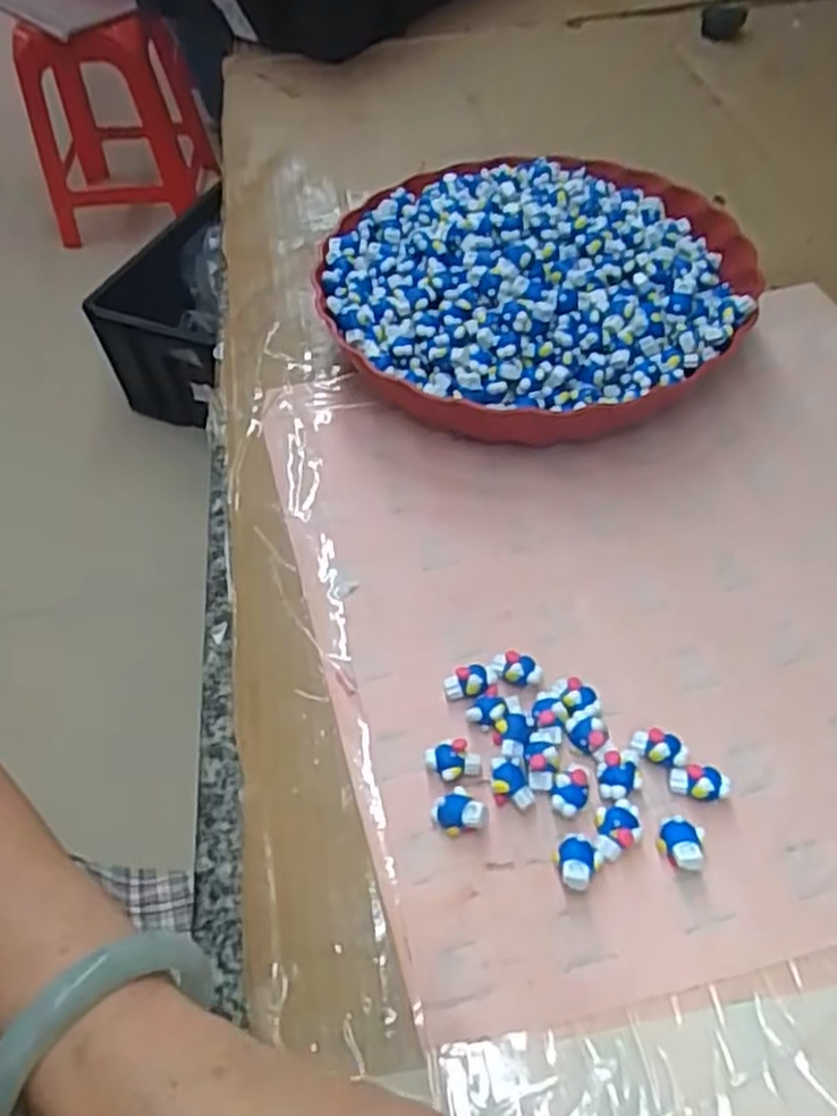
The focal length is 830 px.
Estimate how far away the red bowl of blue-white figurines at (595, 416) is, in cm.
47.2
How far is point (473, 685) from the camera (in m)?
0.346
